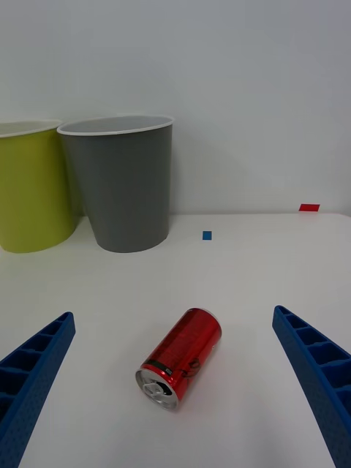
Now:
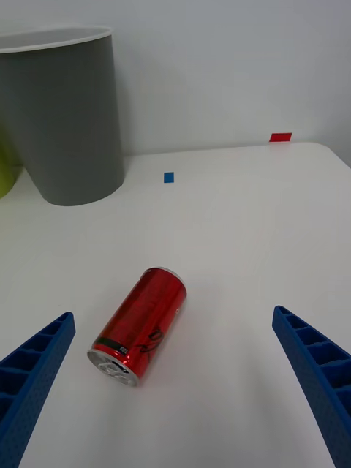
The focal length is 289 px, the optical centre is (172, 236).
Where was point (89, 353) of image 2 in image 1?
[137, 373]
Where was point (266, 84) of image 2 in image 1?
[296, 162]
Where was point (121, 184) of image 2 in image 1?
[165, 238]
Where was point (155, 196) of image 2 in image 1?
[195, 250]
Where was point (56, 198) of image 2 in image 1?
[110, 245]
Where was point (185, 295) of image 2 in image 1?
[220, 334]
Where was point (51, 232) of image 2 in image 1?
[104, 273]
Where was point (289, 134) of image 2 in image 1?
[317, 206]
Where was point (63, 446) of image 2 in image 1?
[109, 454]
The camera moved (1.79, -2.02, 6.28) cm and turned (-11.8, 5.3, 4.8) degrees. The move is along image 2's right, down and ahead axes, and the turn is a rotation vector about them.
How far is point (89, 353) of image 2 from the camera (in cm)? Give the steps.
Match in image 1: (137, 373)
Lens distortion: small
Without the rotation = (137, 373) rotated by (11.8, -5.3, -4.8) degrees = (122, 310)
Parallax in y = 310 - 353 = -43 px
Pixels from centre = 310 - 236 = 74 px
Depth = (focal length · move down - pixels from centre · move ahead) / parallax = (289 · (-2.02) - 74 · 6.28) / (-43) = (-583.78 - 464.72) / (-43) = -1048.5 / (-43) = 24.4 cm
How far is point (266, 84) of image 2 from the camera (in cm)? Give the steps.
Match in image 1: (296, 162)
Lens distortion: small
Without the rotation = (296, 162) rotated by (11.8, -5.3, -4.8) degrees = (265, 88)
Parallax in y = 88 - 84 = 4 px, too small to triangulate
Depth ≈ 53.4 cm
